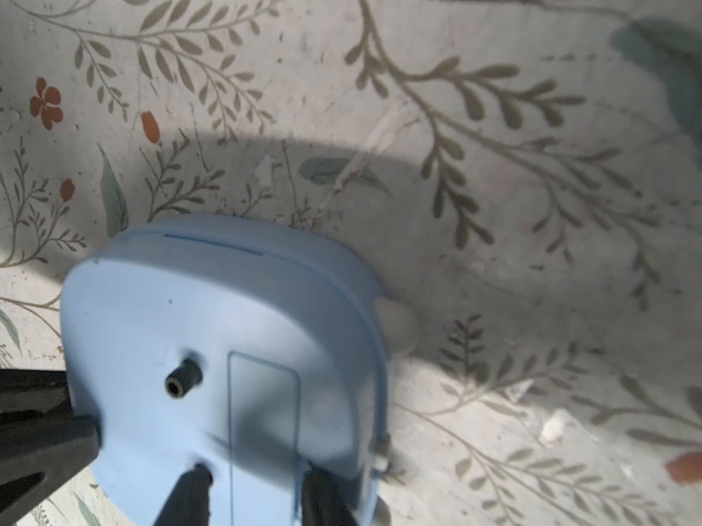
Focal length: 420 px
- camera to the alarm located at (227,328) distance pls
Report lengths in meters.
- about 0.089 m
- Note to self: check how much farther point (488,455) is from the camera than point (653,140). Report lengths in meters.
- about 0.032 m
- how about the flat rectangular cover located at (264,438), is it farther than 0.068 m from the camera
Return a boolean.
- true
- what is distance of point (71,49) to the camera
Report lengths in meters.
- about 0.122 m
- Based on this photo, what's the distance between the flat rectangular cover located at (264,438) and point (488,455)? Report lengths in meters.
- about 0.066 m
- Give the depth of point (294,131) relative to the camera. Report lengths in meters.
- about 0.113 m
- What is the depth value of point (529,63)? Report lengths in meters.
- about 0.096 m
